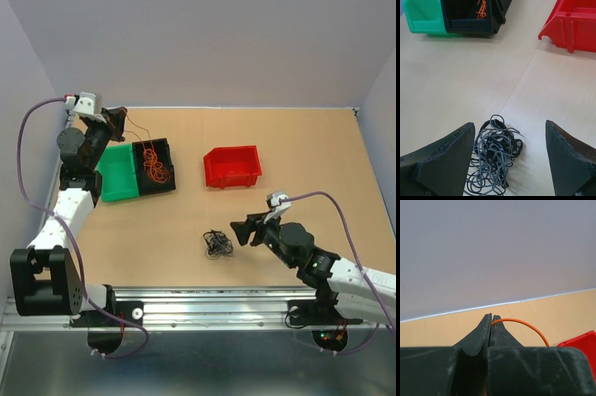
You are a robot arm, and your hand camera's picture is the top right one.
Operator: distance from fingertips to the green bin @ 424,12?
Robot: about 447mm
